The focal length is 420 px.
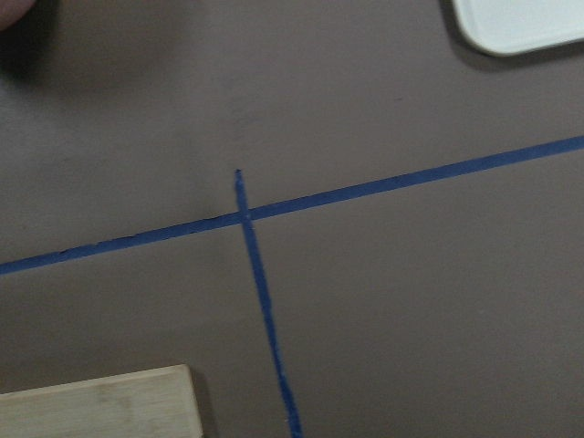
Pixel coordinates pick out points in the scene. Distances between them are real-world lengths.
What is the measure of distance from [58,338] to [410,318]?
0.976 ft

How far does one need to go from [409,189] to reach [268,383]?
19.4cm

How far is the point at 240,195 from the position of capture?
351 mm

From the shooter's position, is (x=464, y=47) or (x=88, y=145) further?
(x=88, y=145)

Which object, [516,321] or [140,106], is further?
[140,106]

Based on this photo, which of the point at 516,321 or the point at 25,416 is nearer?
the point at 516,321

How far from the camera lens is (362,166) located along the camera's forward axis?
13.44 inches

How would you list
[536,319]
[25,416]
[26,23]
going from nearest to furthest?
[536,319], [25,416], [26,23]

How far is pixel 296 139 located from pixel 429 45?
0.13m

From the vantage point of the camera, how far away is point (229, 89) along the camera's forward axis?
354mm

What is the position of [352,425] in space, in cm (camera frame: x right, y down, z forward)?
(4.9, 16.4, 33.9)

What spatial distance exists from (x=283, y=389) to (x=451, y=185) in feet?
0.70

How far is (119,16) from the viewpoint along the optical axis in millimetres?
366

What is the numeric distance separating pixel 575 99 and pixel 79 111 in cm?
40.5

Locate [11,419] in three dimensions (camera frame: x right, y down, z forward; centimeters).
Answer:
(-23.4, 16.6, 35.0)

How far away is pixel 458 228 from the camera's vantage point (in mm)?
333

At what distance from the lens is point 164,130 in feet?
1.18

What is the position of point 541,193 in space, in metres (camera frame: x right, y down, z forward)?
(0.193, -0.021, 0.328)

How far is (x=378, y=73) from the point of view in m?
0.34

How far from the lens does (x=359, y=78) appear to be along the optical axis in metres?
0.34

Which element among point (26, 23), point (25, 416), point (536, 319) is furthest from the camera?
point (26, 23)

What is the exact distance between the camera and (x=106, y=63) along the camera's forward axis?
366mm

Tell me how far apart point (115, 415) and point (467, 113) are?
371 millimetres
